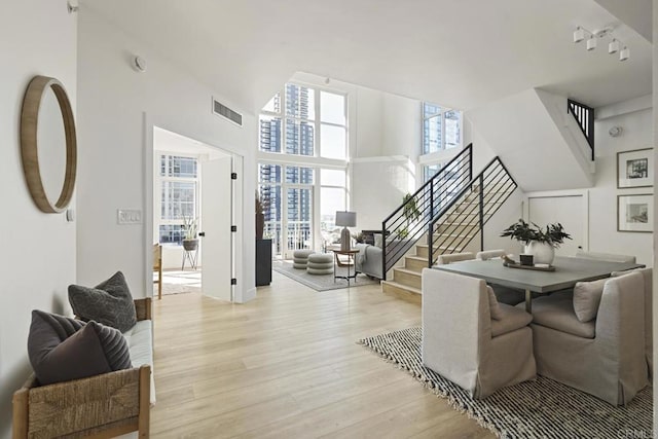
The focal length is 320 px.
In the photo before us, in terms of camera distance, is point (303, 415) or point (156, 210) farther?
point (156, 210)

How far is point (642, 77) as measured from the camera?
364 centimetres

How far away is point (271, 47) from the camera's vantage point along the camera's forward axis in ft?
9.80

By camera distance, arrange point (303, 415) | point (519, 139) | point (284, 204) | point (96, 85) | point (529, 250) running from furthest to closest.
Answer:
point (284, 204), point (519, 139), point (529, 250), point (96, 85), point (303, 415)

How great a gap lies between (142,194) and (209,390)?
5.88ft

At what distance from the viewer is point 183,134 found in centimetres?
339

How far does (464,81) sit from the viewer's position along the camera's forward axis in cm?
379

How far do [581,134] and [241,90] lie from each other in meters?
4.73

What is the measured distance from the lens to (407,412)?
204 centimetres

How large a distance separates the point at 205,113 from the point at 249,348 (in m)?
2.70

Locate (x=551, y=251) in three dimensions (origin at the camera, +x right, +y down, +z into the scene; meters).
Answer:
(2.03, 0.29, 2.89)

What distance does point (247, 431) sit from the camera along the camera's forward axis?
73.3 inches

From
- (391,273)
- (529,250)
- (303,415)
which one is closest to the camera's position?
(303,415)

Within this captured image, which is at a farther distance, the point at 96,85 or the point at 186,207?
the point at 186,207

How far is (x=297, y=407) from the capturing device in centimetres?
210

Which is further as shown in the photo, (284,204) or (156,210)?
(284,204)

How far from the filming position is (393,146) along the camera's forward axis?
9984 mm

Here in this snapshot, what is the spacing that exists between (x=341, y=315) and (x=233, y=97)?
323 centimetres

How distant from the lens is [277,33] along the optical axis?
273cm

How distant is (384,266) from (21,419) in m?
4.68

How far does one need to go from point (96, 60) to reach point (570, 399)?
4279 mm

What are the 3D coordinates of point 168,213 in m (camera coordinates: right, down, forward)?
(-3.89, -0.15, 7.64)

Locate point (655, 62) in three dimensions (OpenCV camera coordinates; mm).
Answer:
(895, -431, 867)
